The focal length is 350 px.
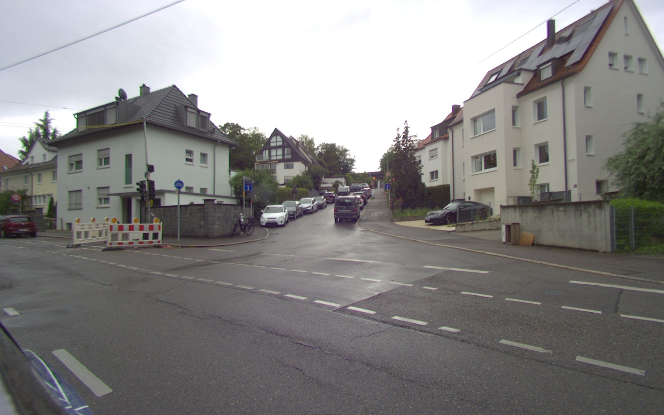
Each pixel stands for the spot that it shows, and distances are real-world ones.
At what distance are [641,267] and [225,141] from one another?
93.0ft

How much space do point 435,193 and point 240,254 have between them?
84.6 feet

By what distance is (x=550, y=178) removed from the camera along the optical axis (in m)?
23.0

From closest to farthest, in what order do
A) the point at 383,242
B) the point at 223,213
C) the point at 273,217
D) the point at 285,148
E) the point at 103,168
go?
the point at 383,242 → the point at 223,213 → the point at 273,217 → the point at 103,168 → the point at 285,148

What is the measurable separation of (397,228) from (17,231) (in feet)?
79.6

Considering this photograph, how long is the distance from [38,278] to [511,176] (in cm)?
2643

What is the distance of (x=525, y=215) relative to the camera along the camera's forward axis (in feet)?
42.7

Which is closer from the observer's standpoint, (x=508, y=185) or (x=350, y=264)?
(x=350, y=264)

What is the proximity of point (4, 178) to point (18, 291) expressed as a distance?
5723 cm

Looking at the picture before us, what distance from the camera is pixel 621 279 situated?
6.58 m

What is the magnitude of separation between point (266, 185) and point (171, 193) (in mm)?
7854

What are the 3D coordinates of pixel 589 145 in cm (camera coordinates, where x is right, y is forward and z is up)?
(1668, 2195, 374)

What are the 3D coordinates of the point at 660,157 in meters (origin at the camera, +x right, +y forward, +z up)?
(11.14, 11.54, 1.57)

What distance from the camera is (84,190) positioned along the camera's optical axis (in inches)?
1103

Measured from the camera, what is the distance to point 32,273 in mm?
8979

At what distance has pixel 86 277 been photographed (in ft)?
28.1

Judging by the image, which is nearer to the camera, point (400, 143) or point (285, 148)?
point (400, 143)

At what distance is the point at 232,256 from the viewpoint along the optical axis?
39.4 feet

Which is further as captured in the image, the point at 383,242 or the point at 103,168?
the point at 103,168

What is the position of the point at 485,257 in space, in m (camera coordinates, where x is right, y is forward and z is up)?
(4.53, 9.85, -1.41)

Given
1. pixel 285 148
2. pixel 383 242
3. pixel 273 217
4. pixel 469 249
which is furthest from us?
pixel 285 148

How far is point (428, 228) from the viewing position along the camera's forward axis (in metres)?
20.1

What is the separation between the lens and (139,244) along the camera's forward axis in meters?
14.9
